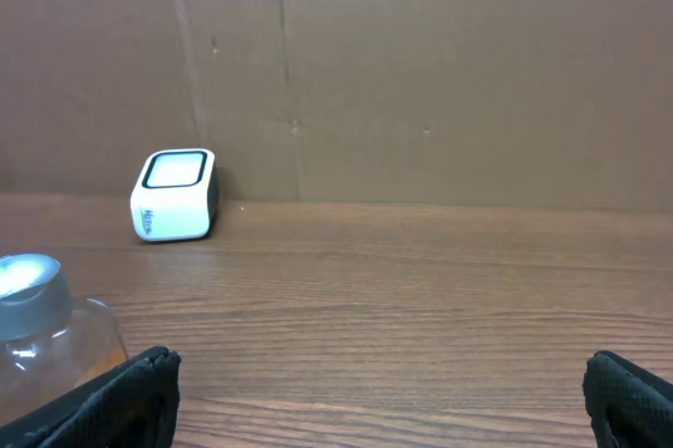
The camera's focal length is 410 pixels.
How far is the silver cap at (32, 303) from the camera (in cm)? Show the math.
Real size ≈ 3.5 cm
Edges: (32, 254), (32, 335)
Apparent size = 335 - 254 = 81 px
Depth = focal length · real size / apparent size = 410 · 3.5 / 81 = 17.7 cm
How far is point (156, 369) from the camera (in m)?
0.082
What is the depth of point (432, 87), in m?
0.563
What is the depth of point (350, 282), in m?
0.442
